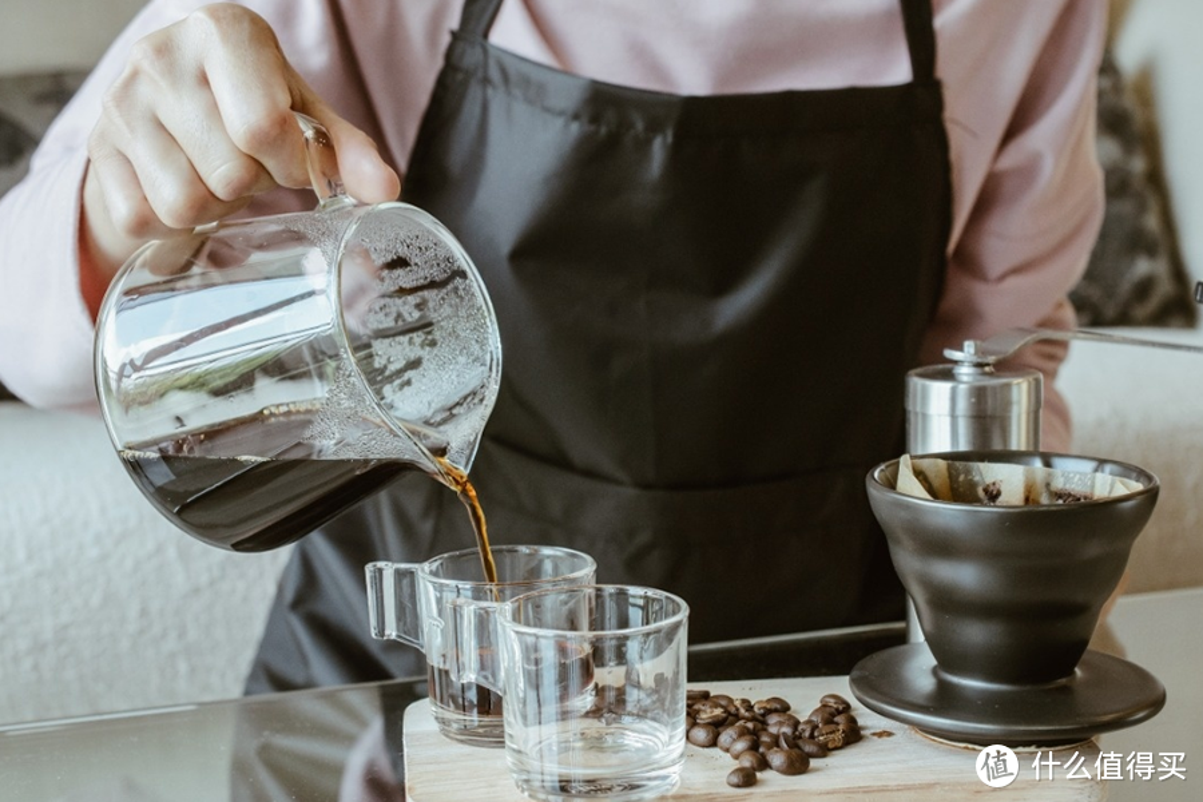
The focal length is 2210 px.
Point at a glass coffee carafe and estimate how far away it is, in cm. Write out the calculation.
Pixel: (296, 364)
Opposite edges: (111, 428), (484, 296)
Size in the image = sqrt((484 - 111)^2 + (428 - 296)^2) = 396 px
True size: about 14.5 cm
Depth = focal length * true size / size in the image = 2210 * 14.5 / 396 = 80.9 cm
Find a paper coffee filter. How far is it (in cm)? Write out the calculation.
Pixel: (1005, 484)
Opposite edges: (898, 476), (1142, 487)
Size in the image = sqrt((1142 - 898)^2 + (487 - 476)^2) = 244 px
True size: about 9.0 cm
Depth = focal length * true size / size in the image = 2210 * 9.0 / 244 = 81.5 cm
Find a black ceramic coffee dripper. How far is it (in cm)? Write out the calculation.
Pixel: (1008, 611)
Opposite edges: (981, 742), (1043, 453)
Size in the image = sqrt((1043 - 981)^2 + (742 - 453)^2) = 296 px
True size: about 10.4 cm
Depth = focal length * true size / size in the image = 2210 * 10.4 / 296 = 77.6 cm
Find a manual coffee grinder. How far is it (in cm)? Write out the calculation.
Pixel: (969, 415)
Opposite edges: (908, 639), (993, 358)
Size in the image = sqrt((993 - 908)^2 + (639 - 358)^2) = 294 px
True size: about 11.6 cm
Depth = focal length * true size / size in the image = 2210 * 11.6 / 294 = 87.2 cm
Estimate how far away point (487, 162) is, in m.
1.034
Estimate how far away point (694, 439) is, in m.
1.085
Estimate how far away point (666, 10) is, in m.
1.045
